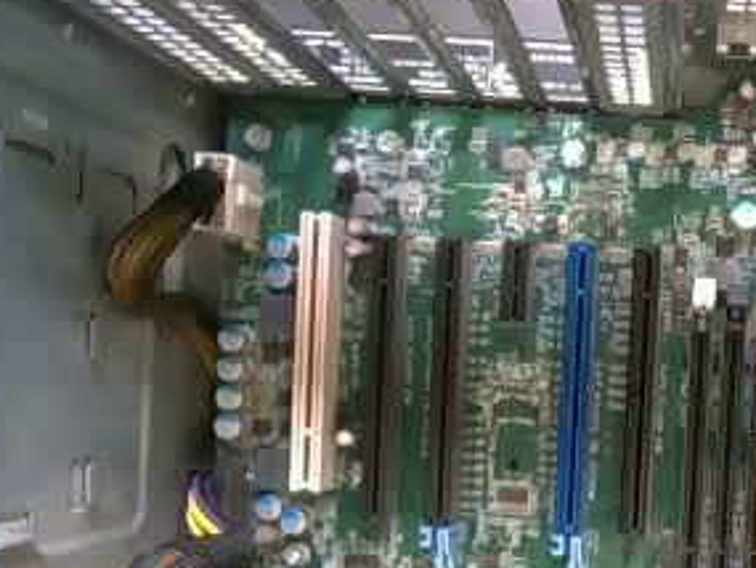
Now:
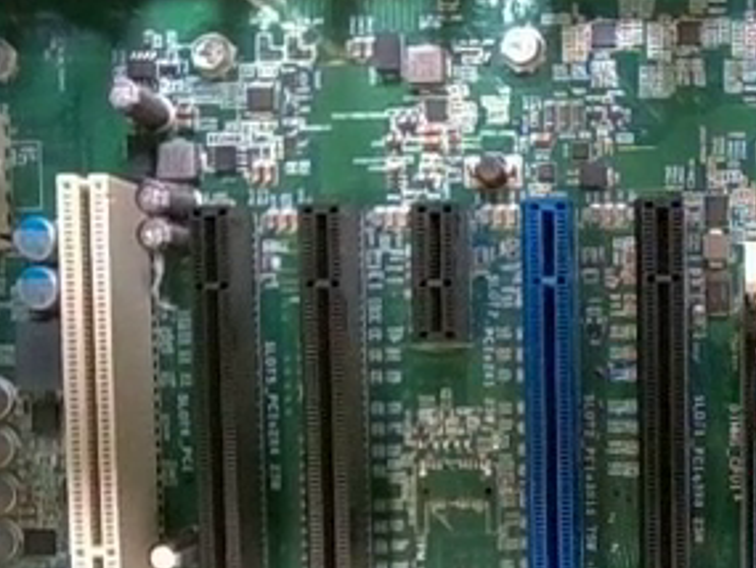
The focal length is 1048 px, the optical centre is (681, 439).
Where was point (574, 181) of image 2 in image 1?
[598, 233]
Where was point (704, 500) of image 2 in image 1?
[663, 427]
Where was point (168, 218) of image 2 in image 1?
[360, 240]
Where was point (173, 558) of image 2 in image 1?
[350, 438]
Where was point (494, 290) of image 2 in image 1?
[547, 295]
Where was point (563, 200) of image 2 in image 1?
[592, 244]
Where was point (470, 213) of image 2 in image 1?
[536, 248]
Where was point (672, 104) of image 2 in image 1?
[659, 193]
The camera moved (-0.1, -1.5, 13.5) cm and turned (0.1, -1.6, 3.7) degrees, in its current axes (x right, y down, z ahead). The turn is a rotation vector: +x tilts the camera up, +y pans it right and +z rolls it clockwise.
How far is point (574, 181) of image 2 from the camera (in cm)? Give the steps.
Match in image 1: (598, 233)
Lens distortion: small
Without the rotation = (598, 233) rotated by (-0.1, 1.6, -3.7) degrees = (614, 240)
Shift in y = 240 − 181 = 59 px
Pixels from centre = 240 − 439 = -199 px
Depth = (focal length × move down − pixels from centre × move ahead) / shift = (1048 × (-1.5) − (-199) × 13.5) / 59 = (-1572 − (-2686.5)) / 59 = 1114.5 / 59 = 18.9 cm
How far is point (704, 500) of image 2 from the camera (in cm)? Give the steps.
Match in image 1: (663, 427)
Lens distortion: small
Without the rotation = (663, 427) rotated by (-0.1, 1.6, -3.7) degrees = (692, 429)
Shift in y = 429 − 500 = -71 px
Pixels from centre = 429 − 439 = -10 px
Depth = (focal length × move down − pixels from centre × move ahead) / shift = (1048 × (-1.5) − (-10) × 13.5) / (-71) = (-1572 − (-135)) / (-71) = -1437 / (-71) = 20.2 cm
